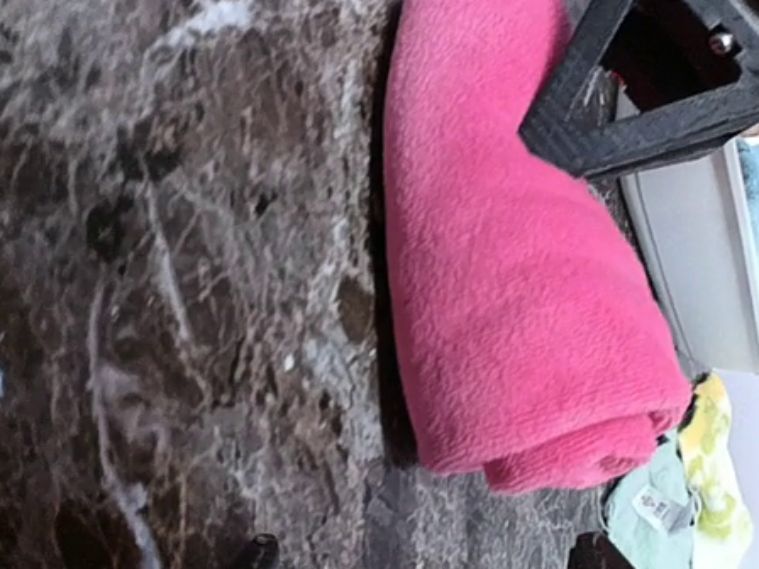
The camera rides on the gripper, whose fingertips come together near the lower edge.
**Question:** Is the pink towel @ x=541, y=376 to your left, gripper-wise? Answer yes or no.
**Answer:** no

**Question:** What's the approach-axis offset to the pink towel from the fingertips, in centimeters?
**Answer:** 3.7

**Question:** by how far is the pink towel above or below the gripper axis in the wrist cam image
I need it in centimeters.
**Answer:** 1.4 up

